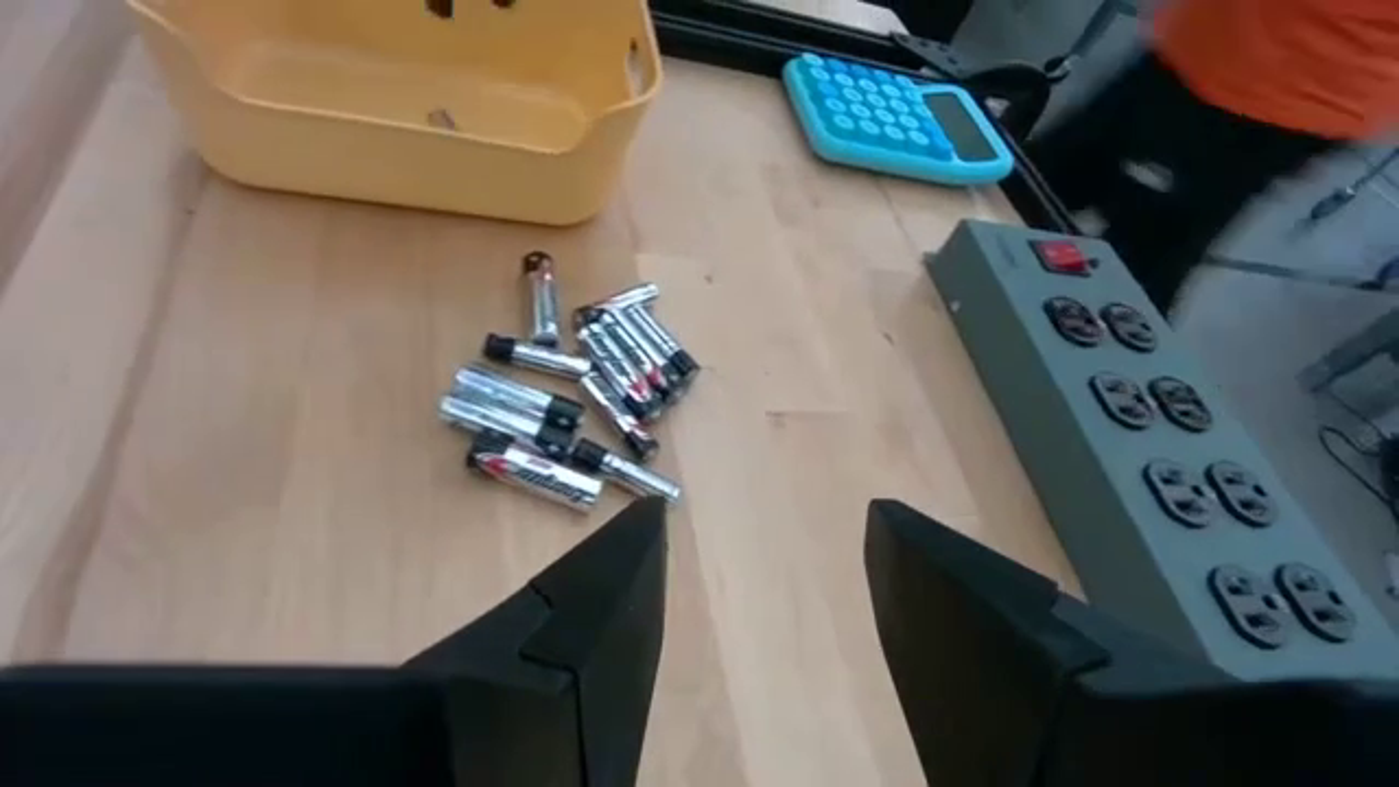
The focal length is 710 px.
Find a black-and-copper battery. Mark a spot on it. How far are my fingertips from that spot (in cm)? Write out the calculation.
Where the fingertips would meet: pixel (770, 517), depth: about 10.9 cm
Black-and-copper battery: pixel (508, 350), depth: about 28.4 cm
Ahead = object depth - fingertip depth = 28.4 - 10.9 = 17.5 cm
Right of the fingertips: about -8.7 cm
Down from the fingertips: about -3.7 cm
Total distance = sqrt(ahead^2 + right^2 + down^2) = sqrt(17.5^2 + (-8.7)^2 + (-3.7)^2) = 19.9 cm
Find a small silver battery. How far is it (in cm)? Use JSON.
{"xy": [536, 261], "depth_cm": 31.5}
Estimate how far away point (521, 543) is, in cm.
24.5
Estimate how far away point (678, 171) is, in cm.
41.1
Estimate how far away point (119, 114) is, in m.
0.307
